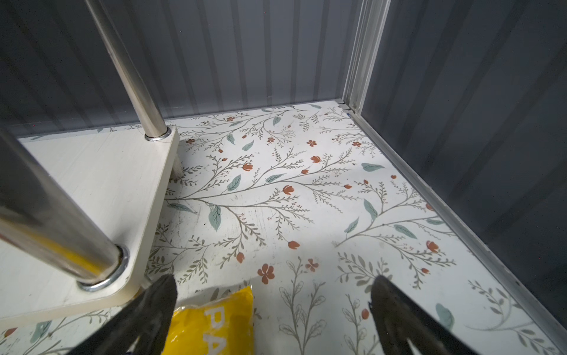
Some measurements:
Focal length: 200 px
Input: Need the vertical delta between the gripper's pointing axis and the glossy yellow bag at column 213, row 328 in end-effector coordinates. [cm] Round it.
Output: Go 6 cm down.
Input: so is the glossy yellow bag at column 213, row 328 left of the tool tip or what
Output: yes
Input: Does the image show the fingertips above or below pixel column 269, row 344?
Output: In the image, the fingertips are above pixel column 269, row 344.
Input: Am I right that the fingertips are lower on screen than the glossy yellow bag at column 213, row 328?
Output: No.
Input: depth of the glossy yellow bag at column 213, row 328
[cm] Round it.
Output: 14 cm.
